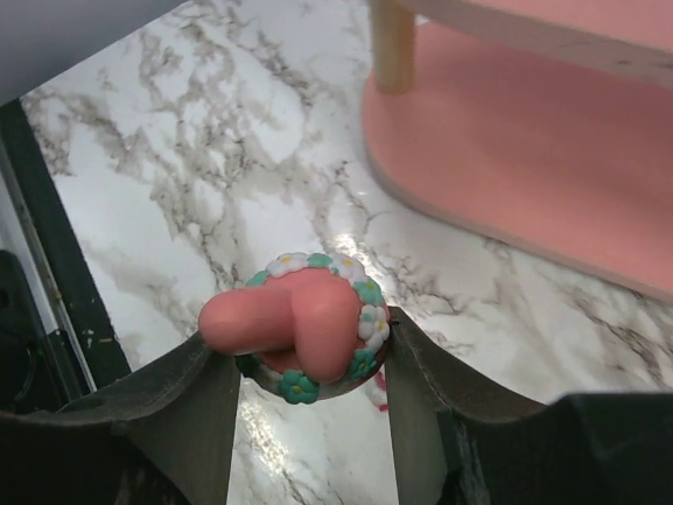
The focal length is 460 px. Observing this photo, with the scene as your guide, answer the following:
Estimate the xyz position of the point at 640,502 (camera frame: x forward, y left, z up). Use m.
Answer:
(0.029, -0.020, -0.016)

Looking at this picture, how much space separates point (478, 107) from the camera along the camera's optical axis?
1.100 ft

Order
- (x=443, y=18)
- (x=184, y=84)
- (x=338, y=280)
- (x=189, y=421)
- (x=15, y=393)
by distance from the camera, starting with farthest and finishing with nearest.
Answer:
(x=184, y=84)
(x=15, y=393)
(x=443, y=18)
(x=338, y=280)
(x=189, y=421)

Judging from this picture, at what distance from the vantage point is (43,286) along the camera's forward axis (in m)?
0.369

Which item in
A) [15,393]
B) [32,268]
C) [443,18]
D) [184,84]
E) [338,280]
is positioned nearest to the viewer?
[338,280]

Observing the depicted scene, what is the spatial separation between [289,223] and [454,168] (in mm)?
129

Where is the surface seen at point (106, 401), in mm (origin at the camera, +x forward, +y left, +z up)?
(76, 39, -25)

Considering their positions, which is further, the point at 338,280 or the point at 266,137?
the point at 266,137

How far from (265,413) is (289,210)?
0.152 m

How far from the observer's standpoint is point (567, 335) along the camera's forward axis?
304 mm

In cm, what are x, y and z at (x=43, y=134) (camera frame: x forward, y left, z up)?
(41.9, 27.1, 10.9)

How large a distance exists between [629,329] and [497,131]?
0.527ft

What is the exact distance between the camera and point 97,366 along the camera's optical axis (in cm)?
35.6

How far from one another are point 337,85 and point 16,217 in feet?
0.989

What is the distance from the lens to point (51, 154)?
0.410m

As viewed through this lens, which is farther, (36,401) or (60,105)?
(60,105)

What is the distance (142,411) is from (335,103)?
35.3cm

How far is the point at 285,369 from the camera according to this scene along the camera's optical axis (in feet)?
0.380

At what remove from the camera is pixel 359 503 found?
0.941ft

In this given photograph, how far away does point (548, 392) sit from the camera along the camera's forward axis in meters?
0.294

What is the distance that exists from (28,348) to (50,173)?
0.159 metres

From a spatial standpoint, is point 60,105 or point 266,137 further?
point 60,105

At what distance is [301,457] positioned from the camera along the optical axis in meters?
0.300
